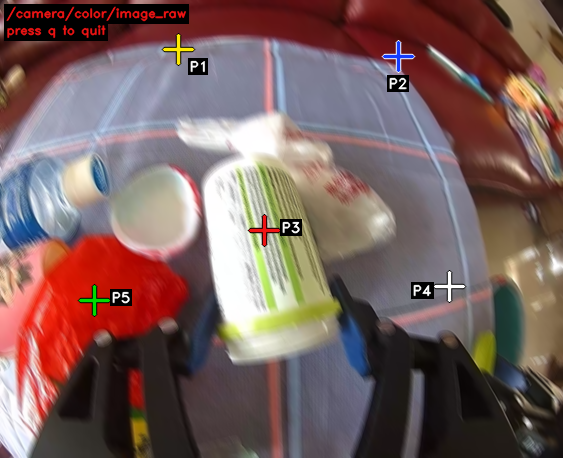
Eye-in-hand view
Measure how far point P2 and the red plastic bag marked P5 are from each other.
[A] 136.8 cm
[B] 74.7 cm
B
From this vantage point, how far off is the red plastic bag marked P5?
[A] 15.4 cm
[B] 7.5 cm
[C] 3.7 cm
B
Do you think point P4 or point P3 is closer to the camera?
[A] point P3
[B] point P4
A
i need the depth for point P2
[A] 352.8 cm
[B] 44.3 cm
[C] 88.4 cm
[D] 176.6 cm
B
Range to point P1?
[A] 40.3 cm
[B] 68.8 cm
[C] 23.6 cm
C
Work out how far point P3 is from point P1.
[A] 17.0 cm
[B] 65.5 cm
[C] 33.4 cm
C
